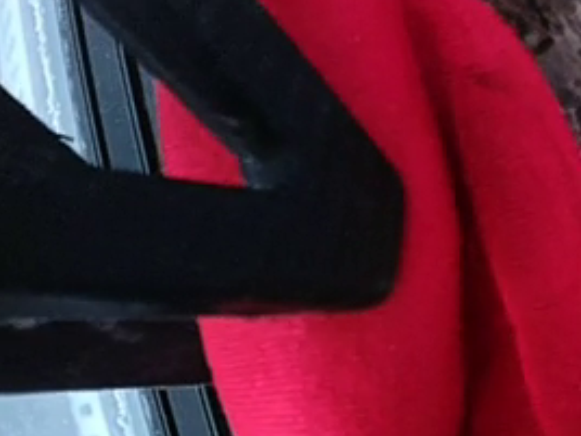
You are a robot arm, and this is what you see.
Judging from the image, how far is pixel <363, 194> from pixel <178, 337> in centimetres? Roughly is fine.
4 centimeters
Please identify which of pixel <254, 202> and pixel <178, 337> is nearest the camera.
pixel <254, 202>
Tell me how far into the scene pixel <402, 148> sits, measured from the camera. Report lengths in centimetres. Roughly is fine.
8 centimeters
